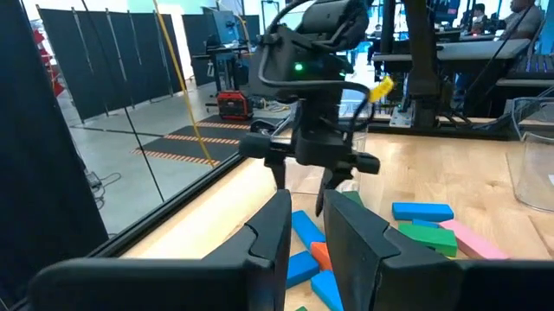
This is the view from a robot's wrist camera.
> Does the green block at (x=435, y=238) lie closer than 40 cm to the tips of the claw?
Yes.
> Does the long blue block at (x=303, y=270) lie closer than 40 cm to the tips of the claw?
Yes.
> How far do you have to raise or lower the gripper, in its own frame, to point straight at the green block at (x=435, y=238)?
Down: 13.5 cm.
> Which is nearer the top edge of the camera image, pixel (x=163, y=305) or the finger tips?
The finger tips.
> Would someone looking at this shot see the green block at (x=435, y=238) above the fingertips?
No.
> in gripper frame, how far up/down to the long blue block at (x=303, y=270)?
Down: 16.2 cm.
